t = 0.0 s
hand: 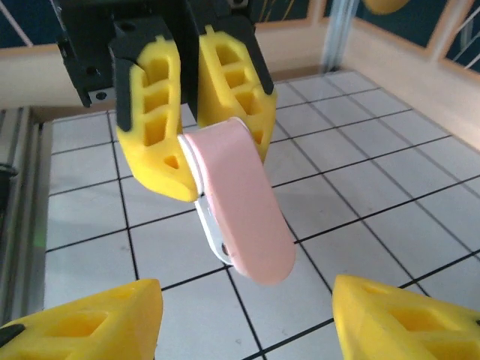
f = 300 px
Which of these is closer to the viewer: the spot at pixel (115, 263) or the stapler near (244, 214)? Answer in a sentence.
The stapler near (244, 214) sits closer.
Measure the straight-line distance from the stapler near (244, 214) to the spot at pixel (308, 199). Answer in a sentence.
It's about 342 mm.
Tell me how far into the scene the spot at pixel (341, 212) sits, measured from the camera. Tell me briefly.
Roughly 418 mm from the viewpoint.
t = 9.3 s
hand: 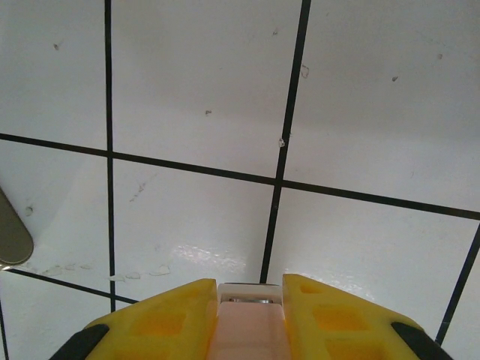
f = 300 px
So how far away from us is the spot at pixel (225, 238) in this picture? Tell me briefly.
Roughly 172 mm from the viewpoint.
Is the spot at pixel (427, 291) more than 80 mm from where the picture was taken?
Yes.
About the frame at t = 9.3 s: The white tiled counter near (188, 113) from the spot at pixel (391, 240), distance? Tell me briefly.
Close to 125 mm.
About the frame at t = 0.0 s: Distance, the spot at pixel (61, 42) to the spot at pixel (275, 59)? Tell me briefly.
approx 677 mm
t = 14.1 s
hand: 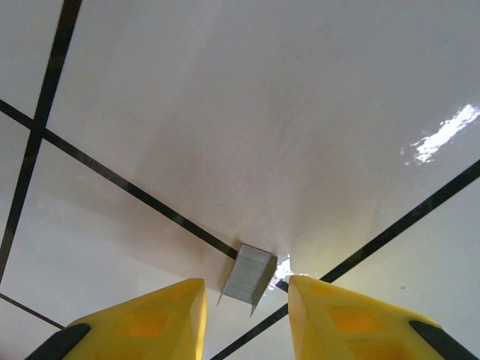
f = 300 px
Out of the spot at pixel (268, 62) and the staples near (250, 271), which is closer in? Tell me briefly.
Going with the spot at pixel (268, 62).
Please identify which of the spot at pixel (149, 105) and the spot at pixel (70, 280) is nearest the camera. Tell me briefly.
The spot at pixel (149, 105), it seems.
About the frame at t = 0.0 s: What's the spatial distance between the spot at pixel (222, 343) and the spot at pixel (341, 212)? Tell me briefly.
Approximately 234 mm.
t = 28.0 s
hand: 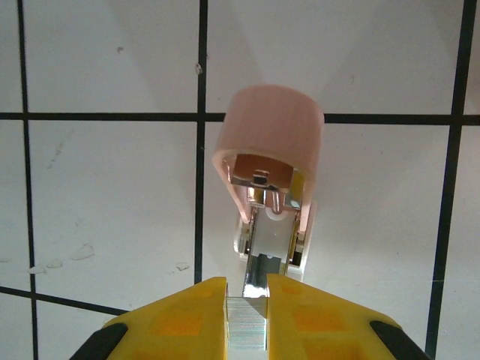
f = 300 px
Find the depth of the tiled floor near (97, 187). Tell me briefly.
Roughly 149 mm from the viewpoint.
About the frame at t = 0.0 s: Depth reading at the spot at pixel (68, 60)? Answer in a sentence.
It's roughly 135 mm from the lens.
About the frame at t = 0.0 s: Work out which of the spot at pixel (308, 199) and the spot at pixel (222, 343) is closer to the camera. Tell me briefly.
The spot at pixel (222, 343).
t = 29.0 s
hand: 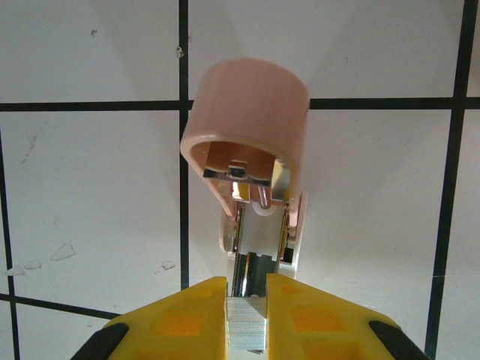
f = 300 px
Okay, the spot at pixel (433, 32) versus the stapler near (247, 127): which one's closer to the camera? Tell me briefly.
Going with the stapler near (247, 127).
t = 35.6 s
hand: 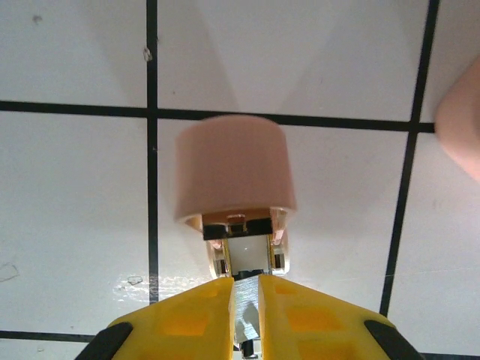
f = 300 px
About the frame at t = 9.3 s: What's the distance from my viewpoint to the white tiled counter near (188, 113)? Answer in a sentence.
It's 157 mm away.
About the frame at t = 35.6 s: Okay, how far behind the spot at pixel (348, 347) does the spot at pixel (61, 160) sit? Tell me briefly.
About 60 mm further away.
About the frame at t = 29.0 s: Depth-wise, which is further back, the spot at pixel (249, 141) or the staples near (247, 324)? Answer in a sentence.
The staples near (247, 324) lie farther out.
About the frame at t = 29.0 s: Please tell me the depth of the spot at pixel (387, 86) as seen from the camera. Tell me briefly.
Roughly 103 mm.
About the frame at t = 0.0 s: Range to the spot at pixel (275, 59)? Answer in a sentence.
It's roughly 742 mm from the lens.
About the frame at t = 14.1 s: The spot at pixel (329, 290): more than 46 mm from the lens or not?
Yes.
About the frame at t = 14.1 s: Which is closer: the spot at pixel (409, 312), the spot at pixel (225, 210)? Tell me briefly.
Looks like the spot at pixel (409, 312).
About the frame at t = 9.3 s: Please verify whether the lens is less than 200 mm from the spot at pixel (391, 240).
Yes.
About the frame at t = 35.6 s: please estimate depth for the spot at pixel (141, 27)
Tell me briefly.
Approximately 106 mm.
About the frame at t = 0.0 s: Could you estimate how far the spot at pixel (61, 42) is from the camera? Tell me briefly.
About 135 mm.
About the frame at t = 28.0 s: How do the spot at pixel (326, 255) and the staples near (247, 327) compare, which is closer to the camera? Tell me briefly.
Looks like the staples near (247, 327).
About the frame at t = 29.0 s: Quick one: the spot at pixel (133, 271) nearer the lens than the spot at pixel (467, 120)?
No.
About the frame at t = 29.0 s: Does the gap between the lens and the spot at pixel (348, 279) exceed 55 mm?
Yes.
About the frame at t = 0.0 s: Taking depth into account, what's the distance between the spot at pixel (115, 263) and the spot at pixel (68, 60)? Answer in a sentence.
That's roughly 273 mm.
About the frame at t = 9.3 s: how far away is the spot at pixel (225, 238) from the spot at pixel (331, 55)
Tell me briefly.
approx 110 mm
